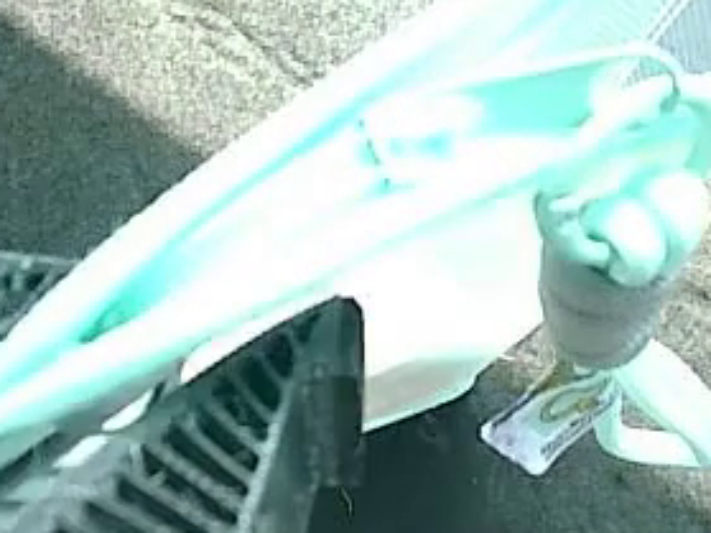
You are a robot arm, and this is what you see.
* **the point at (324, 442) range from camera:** 125 millimeters
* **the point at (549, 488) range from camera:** 313 millimeters
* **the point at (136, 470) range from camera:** 112 millimeters
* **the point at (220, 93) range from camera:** 366 millimeters
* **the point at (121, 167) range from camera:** 364 millimeters
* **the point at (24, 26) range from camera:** 387 millimeters
